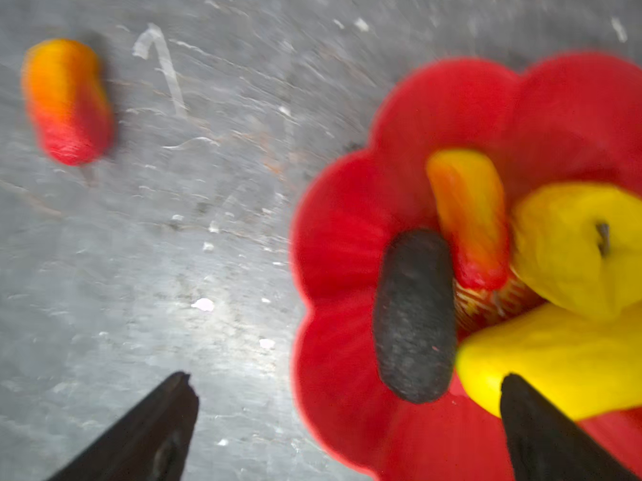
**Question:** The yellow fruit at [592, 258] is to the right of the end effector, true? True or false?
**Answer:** True.

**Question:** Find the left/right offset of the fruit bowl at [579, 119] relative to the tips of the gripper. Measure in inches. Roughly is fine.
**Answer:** Right 5 in.

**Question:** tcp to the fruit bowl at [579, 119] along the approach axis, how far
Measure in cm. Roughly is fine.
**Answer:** 12 cm.

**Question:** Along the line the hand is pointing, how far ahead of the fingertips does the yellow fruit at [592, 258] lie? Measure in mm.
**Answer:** 60 mm.

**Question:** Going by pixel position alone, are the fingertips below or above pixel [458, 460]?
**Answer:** Above.

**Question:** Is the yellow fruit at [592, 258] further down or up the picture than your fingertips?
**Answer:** Up.

